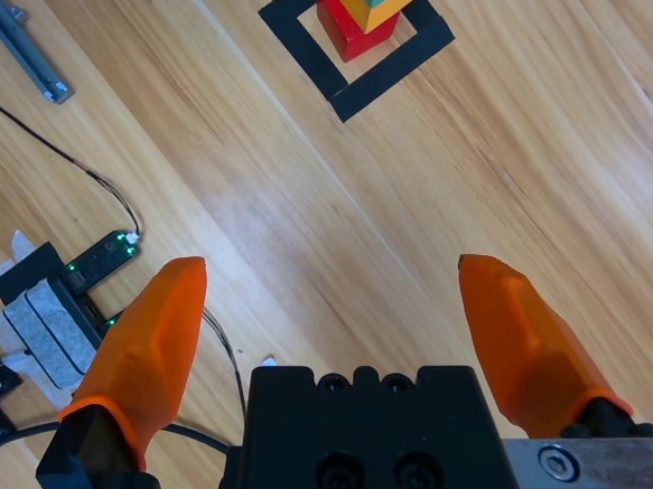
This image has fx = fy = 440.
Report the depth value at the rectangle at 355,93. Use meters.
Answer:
0.322 m.
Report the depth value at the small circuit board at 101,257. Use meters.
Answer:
0.312 m.
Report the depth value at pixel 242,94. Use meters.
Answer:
0.320 m.
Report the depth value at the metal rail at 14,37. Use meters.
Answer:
0.300 m.
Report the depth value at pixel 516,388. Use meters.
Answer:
0.111 m.
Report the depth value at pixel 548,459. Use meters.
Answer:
0.077 m.
